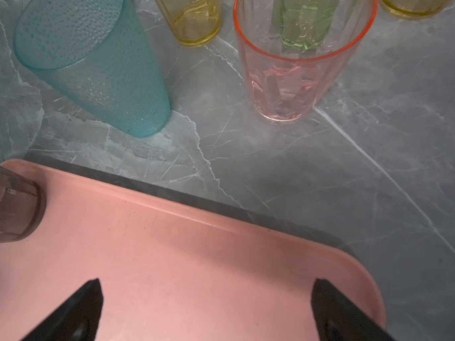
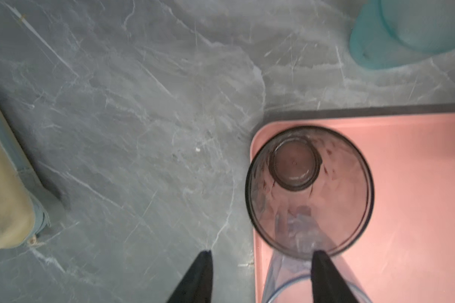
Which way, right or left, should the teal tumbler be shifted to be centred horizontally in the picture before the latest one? right
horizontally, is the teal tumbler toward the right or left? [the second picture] right
